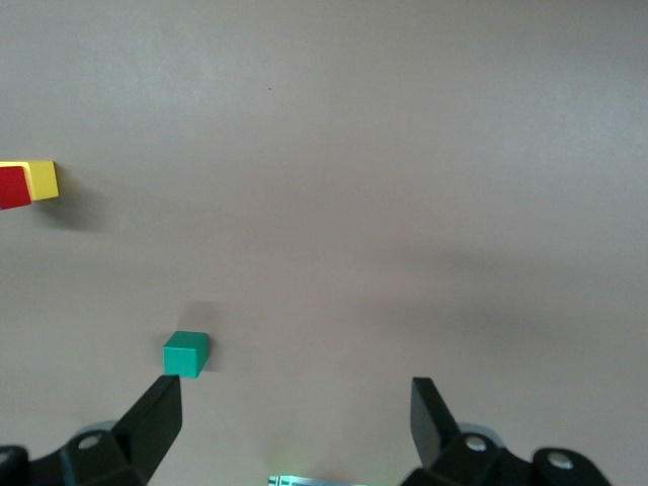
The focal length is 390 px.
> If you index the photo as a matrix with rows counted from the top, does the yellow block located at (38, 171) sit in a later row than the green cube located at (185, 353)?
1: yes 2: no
2
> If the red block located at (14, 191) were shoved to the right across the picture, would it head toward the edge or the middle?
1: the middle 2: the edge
1
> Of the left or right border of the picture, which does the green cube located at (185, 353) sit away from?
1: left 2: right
2
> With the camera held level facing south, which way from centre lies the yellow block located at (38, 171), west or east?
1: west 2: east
2
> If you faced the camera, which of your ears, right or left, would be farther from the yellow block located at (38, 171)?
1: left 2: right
1
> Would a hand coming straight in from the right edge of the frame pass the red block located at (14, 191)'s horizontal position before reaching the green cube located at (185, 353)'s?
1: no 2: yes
1
